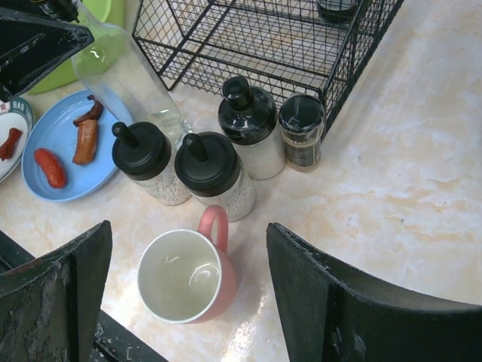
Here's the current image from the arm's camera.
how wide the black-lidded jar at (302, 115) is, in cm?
Roughly 4.0 cm

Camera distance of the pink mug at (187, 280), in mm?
Roughly 366 mm

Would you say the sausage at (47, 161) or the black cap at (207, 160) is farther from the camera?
The sausage

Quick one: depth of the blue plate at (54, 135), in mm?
Roughly 550 mm

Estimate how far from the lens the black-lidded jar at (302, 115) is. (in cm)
Roughly 30.6 cm

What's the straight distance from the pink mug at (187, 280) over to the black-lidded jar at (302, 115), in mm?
Roughly 215 mm

